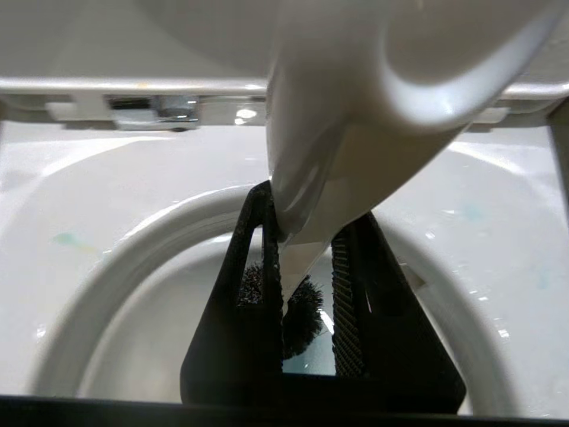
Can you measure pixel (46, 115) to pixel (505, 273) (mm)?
329
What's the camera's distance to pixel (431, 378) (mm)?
70
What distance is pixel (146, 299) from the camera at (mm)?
286
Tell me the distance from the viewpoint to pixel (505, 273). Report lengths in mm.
247
